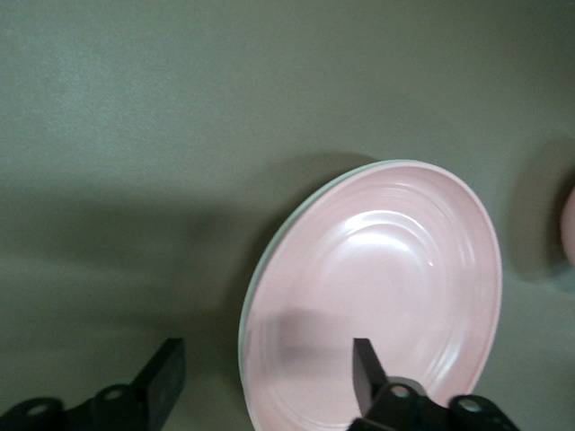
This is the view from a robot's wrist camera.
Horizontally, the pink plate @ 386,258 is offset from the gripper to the right.
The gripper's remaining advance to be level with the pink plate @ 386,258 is 6.8 centimetres.
